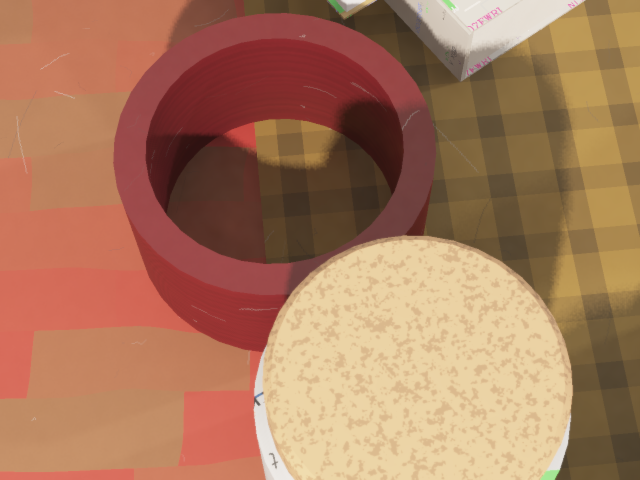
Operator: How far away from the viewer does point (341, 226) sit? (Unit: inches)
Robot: 15.2 inches
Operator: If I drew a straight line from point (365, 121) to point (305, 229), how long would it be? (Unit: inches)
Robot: 1.6 inches
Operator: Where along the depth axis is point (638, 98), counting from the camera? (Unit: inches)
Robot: 15.9 inches
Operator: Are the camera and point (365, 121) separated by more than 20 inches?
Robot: no
